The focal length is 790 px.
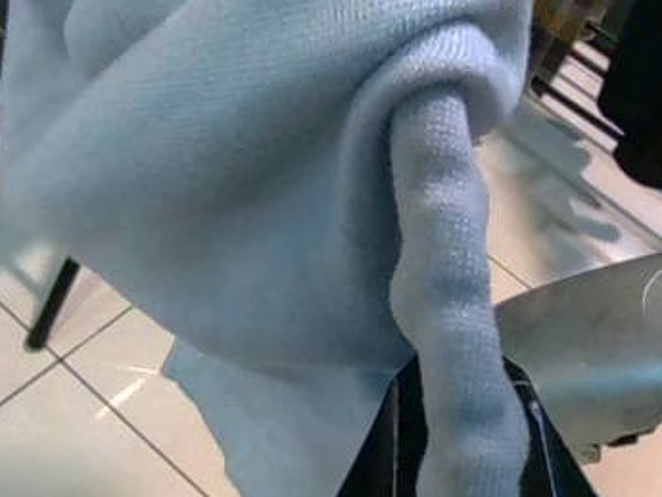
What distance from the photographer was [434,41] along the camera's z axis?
7.9 cm

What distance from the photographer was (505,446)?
64 mm

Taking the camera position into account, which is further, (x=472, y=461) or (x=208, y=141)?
(x=208, y=141)

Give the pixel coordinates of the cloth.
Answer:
[281,114]

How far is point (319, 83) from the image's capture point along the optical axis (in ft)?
0.281

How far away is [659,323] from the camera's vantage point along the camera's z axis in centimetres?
32.3

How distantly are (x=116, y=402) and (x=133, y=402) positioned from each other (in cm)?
1.9

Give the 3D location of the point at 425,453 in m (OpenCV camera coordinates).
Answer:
(0.008, 0.018, 0.067)

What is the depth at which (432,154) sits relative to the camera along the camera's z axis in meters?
0.074

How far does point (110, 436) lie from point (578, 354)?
2.230 feet

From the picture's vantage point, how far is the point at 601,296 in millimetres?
349

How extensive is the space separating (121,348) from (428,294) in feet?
3.048

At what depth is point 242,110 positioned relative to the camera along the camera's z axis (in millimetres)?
92

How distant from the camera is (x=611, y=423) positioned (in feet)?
1.123

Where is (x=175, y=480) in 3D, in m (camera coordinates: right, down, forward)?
(-0.175, 0.263, 0.882)

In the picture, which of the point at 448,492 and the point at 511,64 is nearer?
the point at 448,492
